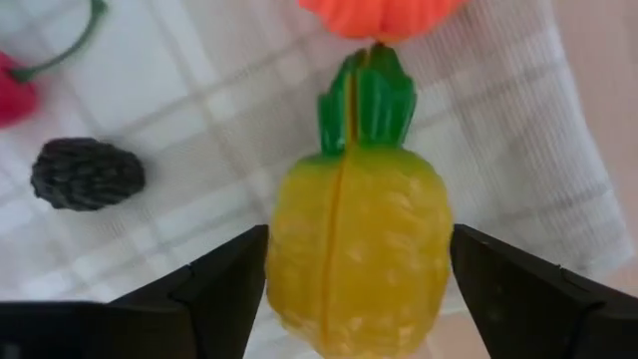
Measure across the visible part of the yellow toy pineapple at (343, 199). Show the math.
Real size ≈ 4.4 cm
Endpoints: (277, 194), (450, 209)
Size in the image = √((450 − 277)² + (209 − 194)²) = 174 px
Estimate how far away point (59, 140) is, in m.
0.092
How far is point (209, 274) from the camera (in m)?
0.070
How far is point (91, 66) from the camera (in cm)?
9.9
